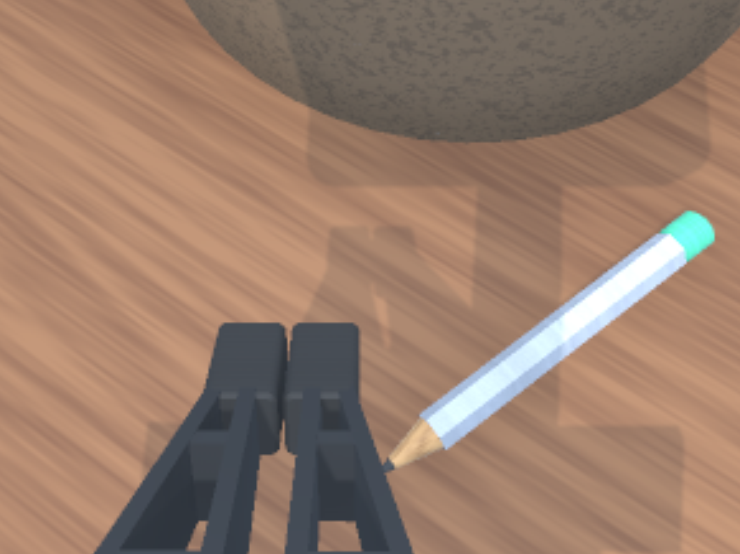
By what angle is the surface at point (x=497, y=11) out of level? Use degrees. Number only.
85
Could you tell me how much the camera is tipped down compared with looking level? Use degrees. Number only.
70
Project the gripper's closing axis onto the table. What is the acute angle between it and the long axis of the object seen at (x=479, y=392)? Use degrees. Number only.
37
